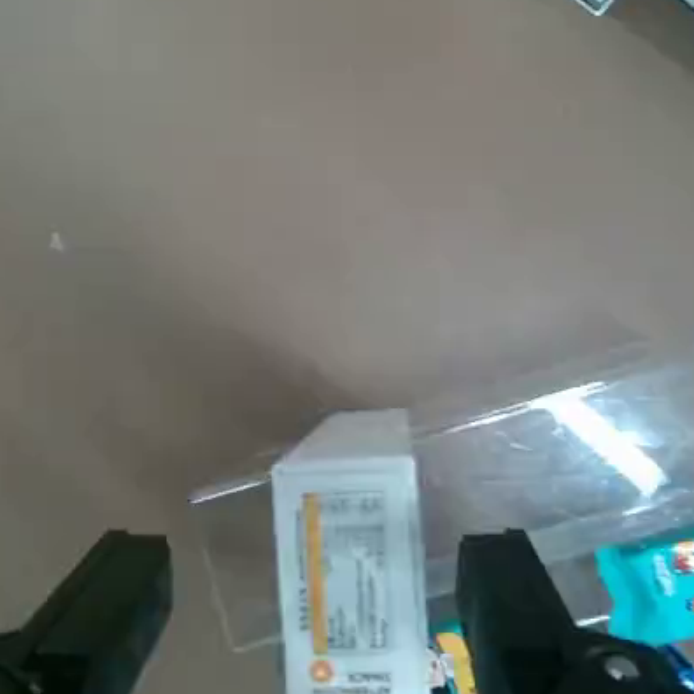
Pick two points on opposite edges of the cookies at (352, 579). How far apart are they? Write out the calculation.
True span ~ 3.6 cm
Edges: (280, 584), (423, 575)
Apparent span = sqrt((423 - 280)**2 + (584 - 575)**2) = 143 px
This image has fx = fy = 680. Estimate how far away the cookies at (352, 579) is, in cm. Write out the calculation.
Distance from the camera = focal length * true span / apparent span = 680 * 3.6 / 143 = 17.1 cm
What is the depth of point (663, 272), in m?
0.466
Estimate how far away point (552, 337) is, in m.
0.469
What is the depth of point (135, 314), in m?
0.483
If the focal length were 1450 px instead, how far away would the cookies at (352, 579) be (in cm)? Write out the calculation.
Distance from the camera = focal length * true span / apparent span = 1450 * 3.6 / 143 = 36.5 cm
